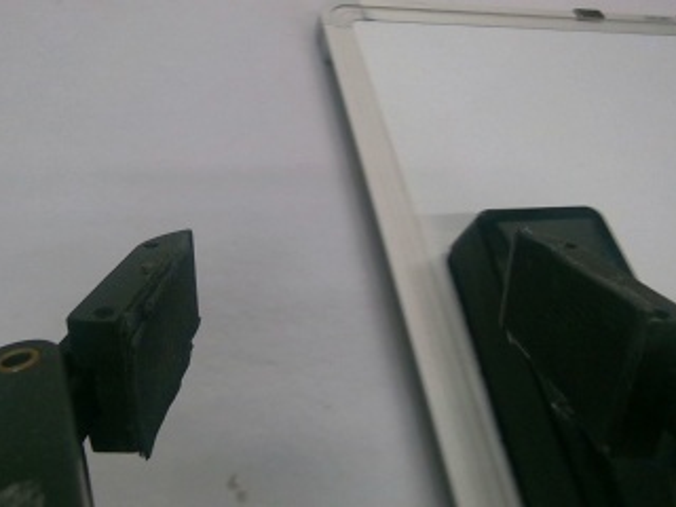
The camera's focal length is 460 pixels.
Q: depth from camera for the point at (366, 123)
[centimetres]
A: 21.5 centimetres
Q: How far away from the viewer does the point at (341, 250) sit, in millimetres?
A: 188 millimetres
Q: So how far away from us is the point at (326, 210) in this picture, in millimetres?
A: 196 millimetres
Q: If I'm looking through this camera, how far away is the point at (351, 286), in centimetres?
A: 18.0 centimetres
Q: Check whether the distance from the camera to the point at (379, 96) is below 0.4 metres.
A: yes
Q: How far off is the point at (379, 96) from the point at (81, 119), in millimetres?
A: 139 millimetres
